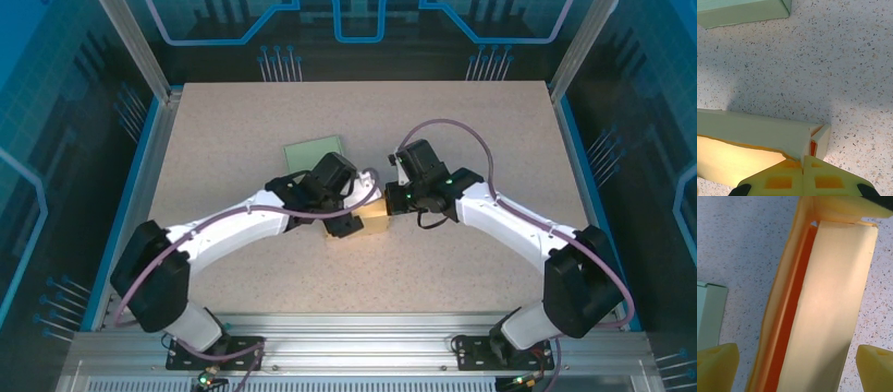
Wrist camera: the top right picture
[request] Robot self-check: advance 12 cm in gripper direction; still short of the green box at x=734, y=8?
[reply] yep
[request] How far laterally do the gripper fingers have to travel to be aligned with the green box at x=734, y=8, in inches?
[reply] Looks like 3.4 in left.
